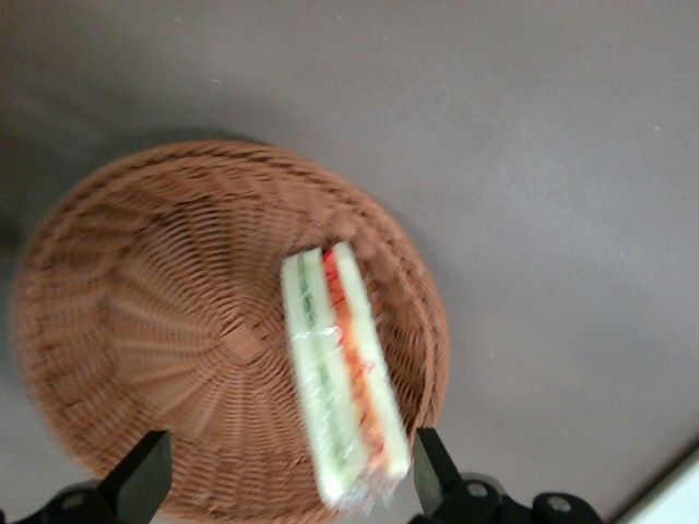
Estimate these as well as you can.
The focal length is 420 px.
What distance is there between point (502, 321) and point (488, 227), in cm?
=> Approximately 7.4 centimeters.
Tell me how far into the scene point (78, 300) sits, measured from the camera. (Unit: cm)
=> It's about 29.5 centimeters away.
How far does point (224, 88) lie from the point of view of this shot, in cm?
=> Depth: 27.9 centimeters.
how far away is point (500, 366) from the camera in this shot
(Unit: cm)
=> 33.0 centimeters from the camera.
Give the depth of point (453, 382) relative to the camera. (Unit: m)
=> I'd estimate 0.334 meters.
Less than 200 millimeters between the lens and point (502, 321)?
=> No.
